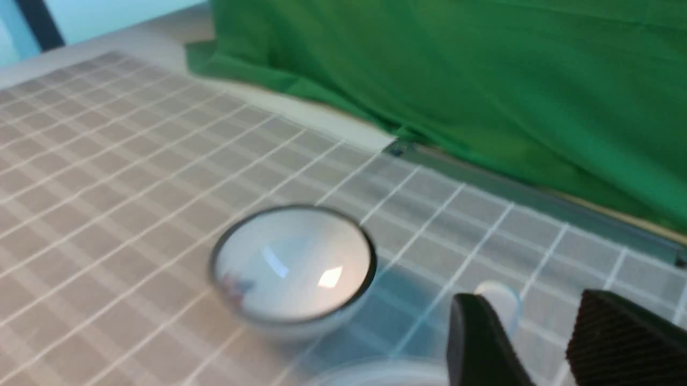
| distance from camera to point (630, 286) | 366 mm |
| point (544, 303) depth | 356 mm |
| line length point (248, 185) to point (356, 133) | 137 mm |
